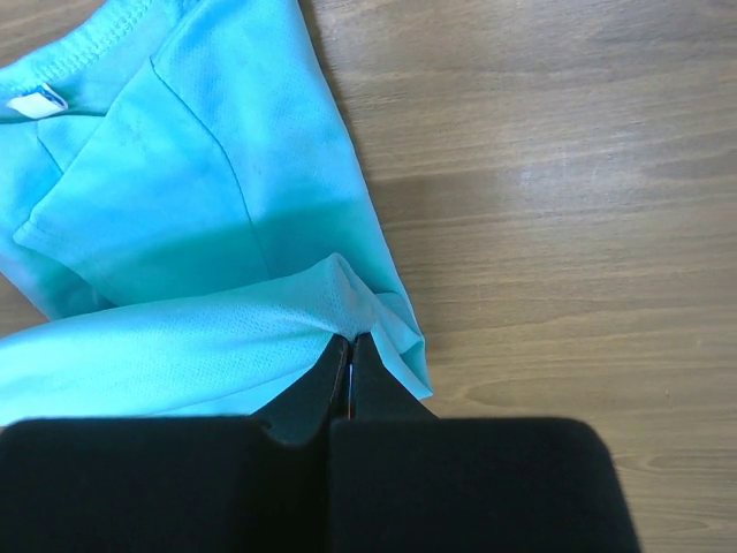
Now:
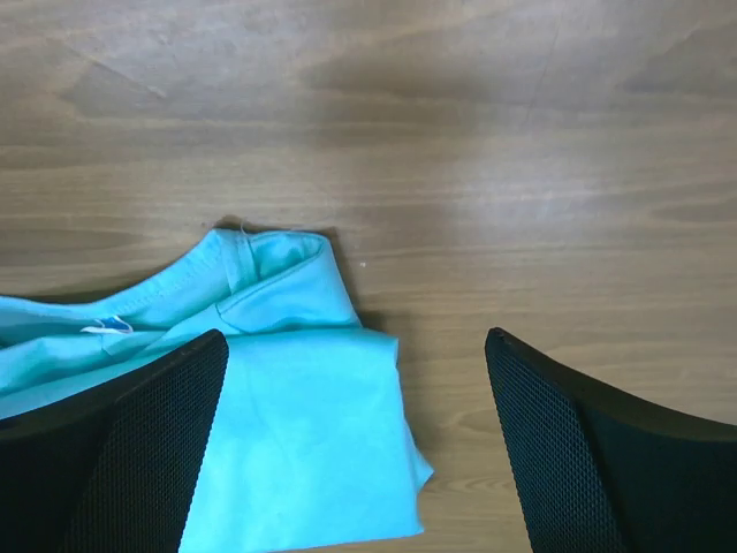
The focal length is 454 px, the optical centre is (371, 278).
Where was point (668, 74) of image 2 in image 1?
[644, 19]
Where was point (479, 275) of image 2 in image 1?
[468, 246]
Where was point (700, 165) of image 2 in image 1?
[693, 115]
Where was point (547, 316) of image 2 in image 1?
[543, 285]
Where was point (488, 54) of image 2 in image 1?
[449, 18]
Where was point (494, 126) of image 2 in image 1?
[464, 91]
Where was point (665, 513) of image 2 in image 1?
on the gripper
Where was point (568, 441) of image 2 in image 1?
on the gripper
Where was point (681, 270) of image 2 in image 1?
[684, 230]
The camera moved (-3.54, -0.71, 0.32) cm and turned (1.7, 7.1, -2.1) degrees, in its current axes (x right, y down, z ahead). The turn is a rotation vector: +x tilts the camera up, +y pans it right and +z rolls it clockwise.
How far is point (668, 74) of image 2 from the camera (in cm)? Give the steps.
Match in image 1: (644, 19)
Lens distortion: small
Corrected for the turn = (644, 19) rotated by (-1.7, -7.1, 2.1) degrees = (577, 60)
Shift in x = 577 − 668 = -91 px
Pixels from centre = 577 − 371 = 206 px
Depth = (focal length × move right − pixels from centre × move ahead) ÷ shift = (454 × (-3.54) − 206 × 0.32) ÷ (-91) = (-1607.16 − 65.92) ÷ (-91) = -1673.08 ÷ (-91) = 18.4 cm
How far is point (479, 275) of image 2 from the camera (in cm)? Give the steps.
Match in image 1: (468, 246)
Lens distortion: small
Corrected for the turn = (468, 246) rotated by (-1.7, -7.1, 2.1) degrees = (411, 262)
Shift in x = 411 − 479 = -68 px
Pixels from centre = 411 − 371 = 40 px
Depth = (focal length × move right − pixels from centre × move ahead) ÷ shift = (454 × (-3.54) − 40 × 0.32) ÷ (-68) = (-1607.16 − 12.8) ÷ (-68) = -1619.96 ÷ (-68) = 23.8 cm
